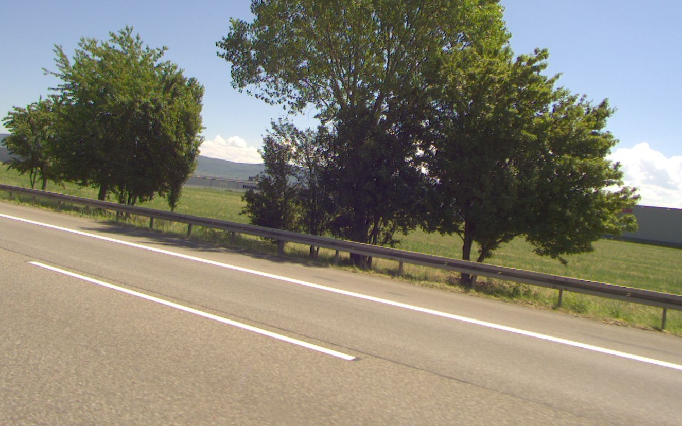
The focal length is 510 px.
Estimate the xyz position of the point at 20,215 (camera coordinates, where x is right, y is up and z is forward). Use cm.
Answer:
(-1119, -8, 1733)

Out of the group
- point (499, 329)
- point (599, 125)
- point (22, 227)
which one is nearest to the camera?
point (499, 329)

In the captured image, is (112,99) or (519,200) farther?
(112,99)

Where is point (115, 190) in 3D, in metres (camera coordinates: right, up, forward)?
(-14.12, 1.36, 31.27)

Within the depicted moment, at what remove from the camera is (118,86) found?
26827 mm

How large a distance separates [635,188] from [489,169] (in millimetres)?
5238

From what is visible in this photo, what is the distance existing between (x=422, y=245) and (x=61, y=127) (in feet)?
97.7

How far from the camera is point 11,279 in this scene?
687 centimetres

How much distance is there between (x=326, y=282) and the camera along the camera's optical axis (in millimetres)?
10853

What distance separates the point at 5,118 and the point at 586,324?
118 ft

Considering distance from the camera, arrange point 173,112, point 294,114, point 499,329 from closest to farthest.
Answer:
point 499,329
point 294,114
point 173,112

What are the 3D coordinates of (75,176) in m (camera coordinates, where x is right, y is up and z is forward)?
(-14.74, 1.98, 27.67)

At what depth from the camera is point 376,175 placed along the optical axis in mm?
17752

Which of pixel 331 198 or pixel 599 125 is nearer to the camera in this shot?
pixel 599 125

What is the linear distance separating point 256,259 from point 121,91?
18462 mm

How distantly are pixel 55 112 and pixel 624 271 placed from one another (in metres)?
42.9

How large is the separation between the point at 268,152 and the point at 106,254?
37.7 ft

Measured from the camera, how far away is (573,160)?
15.9 m

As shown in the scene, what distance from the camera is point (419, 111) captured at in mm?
17937

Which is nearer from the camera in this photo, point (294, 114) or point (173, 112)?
point (294, 114)

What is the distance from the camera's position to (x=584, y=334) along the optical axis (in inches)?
351

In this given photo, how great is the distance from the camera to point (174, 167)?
25955mm

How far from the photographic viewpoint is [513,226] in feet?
55.2
